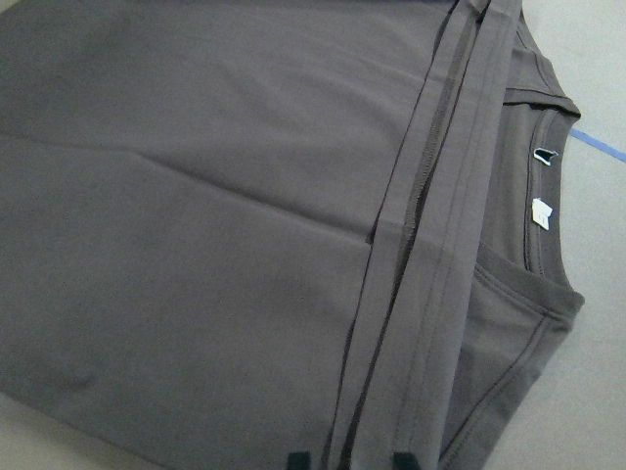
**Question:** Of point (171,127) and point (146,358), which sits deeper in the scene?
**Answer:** Point (171,127).

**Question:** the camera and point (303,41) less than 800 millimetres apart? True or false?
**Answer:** True.

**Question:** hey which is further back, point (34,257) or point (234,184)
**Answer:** Point (234,184).

